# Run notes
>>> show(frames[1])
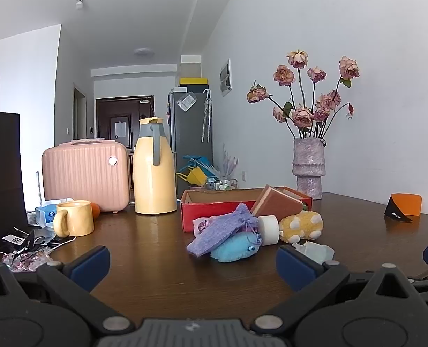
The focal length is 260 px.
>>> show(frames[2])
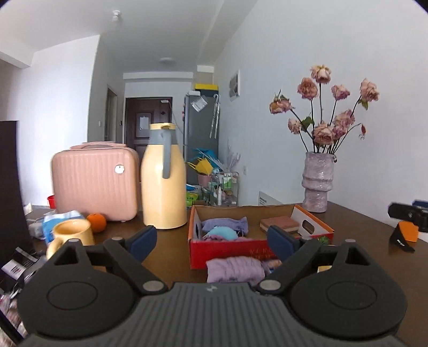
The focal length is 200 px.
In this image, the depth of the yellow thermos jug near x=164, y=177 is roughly 21.1 inches.
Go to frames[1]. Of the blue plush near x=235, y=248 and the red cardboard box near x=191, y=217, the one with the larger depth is the red cardboard box.
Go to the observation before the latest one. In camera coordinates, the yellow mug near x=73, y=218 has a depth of 21.9 inches.
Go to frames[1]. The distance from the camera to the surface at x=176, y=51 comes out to 158.5 inches.
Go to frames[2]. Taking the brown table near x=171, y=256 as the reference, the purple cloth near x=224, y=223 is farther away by 4.0 inches.
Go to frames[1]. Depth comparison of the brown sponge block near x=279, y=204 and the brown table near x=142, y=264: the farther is the brown sponge block.
